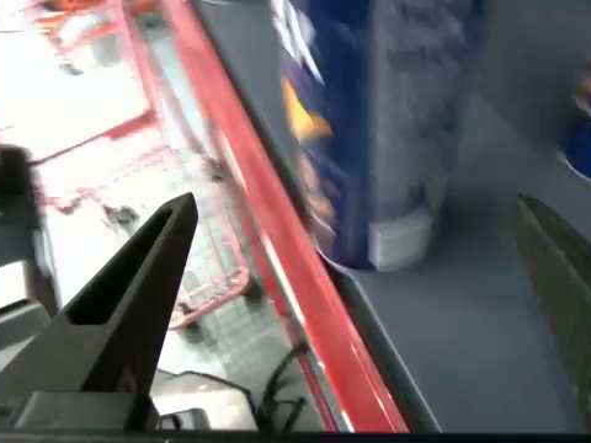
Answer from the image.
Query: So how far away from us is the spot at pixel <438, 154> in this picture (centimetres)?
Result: 13.2 centimetres.
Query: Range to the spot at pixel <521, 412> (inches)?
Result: 6.3 inches.
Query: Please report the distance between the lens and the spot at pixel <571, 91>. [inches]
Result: 10.2 inches.
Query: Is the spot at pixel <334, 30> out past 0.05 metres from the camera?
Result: Yes.
